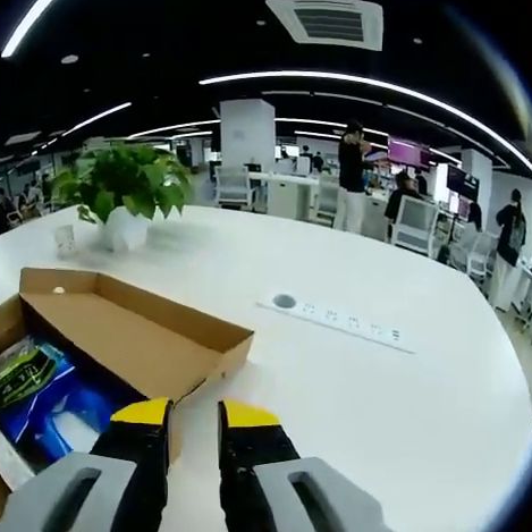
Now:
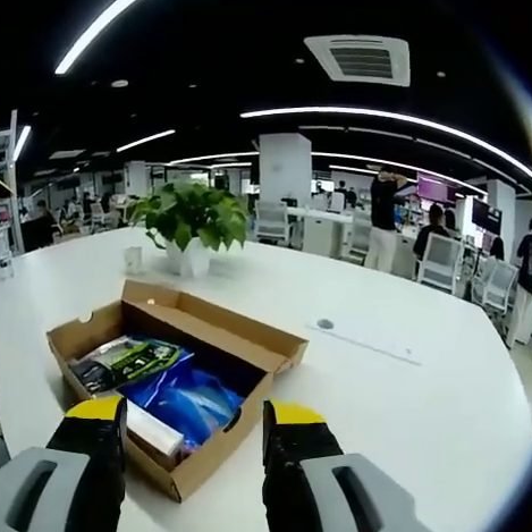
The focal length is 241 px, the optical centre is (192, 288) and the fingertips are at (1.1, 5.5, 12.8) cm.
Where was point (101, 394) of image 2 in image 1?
out of view
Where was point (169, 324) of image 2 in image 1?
[52, 326]
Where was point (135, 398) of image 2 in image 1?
[9, 429]
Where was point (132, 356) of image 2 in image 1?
[18, 369]
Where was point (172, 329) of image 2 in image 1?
[57, 332]
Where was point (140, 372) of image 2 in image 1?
[15, 393]
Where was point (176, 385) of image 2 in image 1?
[65, 407]
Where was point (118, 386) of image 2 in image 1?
out of view
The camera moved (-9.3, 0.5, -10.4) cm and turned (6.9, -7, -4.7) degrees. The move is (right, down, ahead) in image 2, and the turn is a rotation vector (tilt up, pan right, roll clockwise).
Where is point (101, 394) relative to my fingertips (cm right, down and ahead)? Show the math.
In image 1: out of view, so can't triangulate
Depth ≈ 24.4 cm
Right of the camera ≈ -10.5 cm
Down from the camera ≈ 12.2 cm
Offset = (right, down, depth) − fingertips = (-10.5, 12.2, 24.4) − (1.1, 5.5, 12.8) = (-11.6, 6.7, 11.6) cm
If I closed now, would that point be between the fingertips? no
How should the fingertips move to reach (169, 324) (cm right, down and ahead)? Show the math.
In image 1: (52, 326)
Lens distortion: too large to triangulate
Depth ≈ 34.0 cm
Right of the camera ≈ -3.3 cm
Down from the camera ≈ 5.3 cm
Offset = (right, down, depth) − fingertips = (-3.3, 5.3, 34.0) − (1.1, 5.5, 12.8) = (-4.4, -0.2, 21.2) cm
If I closed now, would that point be between the fingertips? no
